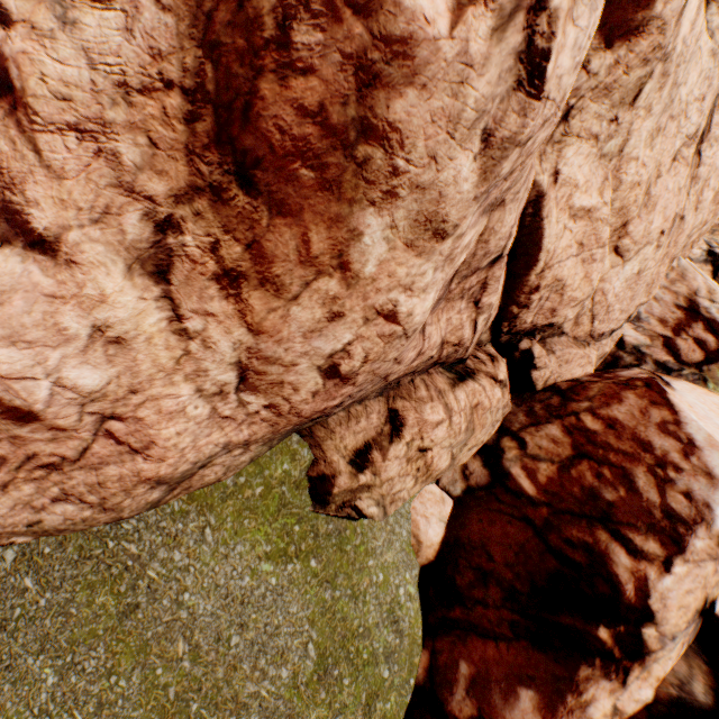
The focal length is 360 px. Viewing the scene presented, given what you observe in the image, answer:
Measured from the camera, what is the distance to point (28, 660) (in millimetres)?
3109

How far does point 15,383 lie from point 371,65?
2.82 metres

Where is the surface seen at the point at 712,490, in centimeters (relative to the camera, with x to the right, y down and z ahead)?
(392, 145, 399)

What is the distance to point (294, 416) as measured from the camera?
334 cm

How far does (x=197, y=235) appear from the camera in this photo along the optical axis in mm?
2242

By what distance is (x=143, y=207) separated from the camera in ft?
6.89

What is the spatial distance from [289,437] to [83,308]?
2219 millimetres

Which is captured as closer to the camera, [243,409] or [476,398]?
[243,409]

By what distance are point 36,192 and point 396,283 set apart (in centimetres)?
219

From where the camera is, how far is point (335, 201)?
215cm

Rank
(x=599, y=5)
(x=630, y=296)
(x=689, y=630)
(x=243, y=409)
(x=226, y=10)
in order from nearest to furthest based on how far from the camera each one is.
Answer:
(x=226, y=10) < (x=599, y=5) < (x=243, y=409) < (x=689, y=630) < (x=630, y=296)

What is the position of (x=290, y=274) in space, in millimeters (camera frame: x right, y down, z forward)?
(-473, -581, 2461)

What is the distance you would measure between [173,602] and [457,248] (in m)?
4.03

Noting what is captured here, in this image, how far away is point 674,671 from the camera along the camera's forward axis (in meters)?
3.85

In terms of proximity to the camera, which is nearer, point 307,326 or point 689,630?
point 307,326

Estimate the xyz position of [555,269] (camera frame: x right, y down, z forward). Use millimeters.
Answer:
(2465, -1137, 4520)

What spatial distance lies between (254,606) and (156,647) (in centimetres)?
88

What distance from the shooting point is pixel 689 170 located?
17.4ft

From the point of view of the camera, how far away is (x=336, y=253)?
2.38 meters

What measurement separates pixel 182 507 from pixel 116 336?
1922mm

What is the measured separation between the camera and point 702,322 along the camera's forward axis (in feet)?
21.0

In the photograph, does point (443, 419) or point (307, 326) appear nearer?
point (307, 326)

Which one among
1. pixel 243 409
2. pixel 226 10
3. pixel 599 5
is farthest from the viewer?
pixel 243 409
